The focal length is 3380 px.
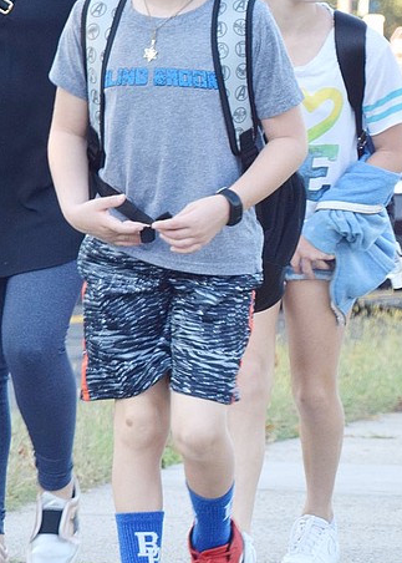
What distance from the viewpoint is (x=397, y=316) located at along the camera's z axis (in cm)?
2231

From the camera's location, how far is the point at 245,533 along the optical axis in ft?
26.4

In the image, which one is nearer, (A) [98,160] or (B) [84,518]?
(A) [98,160]

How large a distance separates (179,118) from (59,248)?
124cm

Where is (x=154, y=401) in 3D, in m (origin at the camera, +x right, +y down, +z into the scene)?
(-0.09, 0.25, 6.97)

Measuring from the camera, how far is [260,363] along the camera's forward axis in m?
8.29

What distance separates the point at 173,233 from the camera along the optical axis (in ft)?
21.3

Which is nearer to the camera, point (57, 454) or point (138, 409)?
point (138, 409)

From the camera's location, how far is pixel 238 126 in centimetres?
683

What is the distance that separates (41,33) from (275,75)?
4.00 ft

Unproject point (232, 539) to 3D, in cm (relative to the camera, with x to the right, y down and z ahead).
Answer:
(7, 54, 712)

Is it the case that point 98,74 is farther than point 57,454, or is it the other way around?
point 57,454

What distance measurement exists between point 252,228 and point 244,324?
21cm

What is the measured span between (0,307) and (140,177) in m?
1.47

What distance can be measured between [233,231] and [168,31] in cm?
43

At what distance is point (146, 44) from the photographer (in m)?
6.83

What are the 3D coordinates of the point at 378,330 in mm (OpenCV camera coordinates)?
(1090, 301, 20706)

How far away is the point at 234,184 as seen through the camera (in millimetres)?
6715

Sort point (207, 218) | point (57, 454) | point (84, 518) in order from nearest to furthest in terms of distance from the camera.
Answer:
point (207, 218)
point (57, 454)
point (84, 518)

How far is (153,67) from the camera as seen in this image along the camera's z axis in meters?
6.78

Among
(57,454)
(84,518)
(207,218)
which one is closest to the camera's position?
(207,218)

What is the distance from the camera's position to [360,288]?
327 inches

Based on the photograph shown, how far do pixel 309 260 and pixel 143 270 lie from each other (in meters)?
1.52
